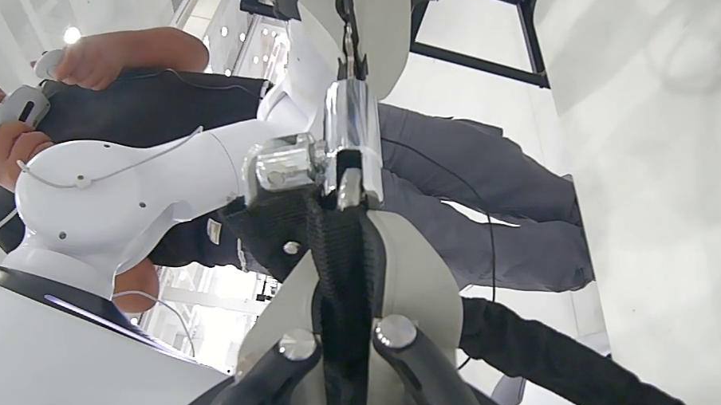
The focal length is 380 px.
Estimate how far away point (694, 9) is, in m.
0.30
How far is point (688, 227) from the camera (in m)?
0.28
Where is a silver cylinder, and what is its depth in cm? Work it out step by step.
Location: (352, 107)
Edges: (326, 143), (380, 143)
Apparent span = 380 − 326 = 54 px
True span ≈ 1.7 cm
Distance = focal length × true span / apparent span = 380 × 1.7 / 54 = 12.0 cm
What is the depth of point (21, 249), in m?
0.32
